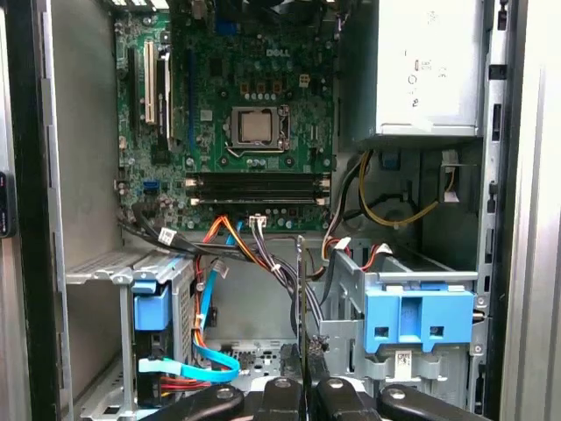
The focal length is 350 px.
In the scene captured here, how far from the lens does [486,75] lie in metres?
0.254

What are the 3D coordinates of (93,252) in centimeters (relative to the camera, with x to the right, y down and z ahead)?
(-18.7, 3.7, 34.7)

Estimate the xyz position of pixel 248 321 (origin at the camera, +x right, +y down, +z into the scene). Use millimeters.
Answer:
(-39, 134, 440)

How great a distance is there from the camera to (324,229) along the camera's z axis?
16.22 inches

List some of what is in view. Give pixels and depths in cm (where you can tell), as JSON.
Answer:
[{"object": "ram", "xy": [300, 307]}, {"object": "processor socket", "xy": [256, 127], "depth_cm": 39.5}]

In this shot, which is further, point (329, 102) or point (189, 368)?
point (329, 102)

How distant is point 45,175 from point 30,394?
0.165 meters

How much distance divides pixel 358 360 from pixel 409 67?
8.96 inches

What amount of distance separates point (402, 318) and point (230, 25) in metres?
0.347

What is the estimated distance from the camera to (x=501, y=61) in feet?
0.820

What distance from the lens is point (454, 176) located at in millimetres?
270

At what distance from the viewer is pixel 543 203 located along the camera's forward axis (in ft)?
0.849

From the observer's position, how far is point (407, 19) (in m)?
0.255

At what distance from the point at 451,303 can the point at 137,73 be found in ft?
1.270

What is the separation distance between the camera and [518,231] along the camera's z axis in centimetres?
25.2

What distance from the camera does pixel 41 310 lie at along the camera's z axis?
10.00 inches

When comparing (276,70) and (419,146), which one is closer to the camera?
(419,146)

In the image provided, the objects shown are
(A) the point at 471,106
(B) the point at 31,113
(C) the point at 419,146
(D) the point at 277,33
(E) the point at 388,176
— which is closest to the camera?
(B) the point at 31,113
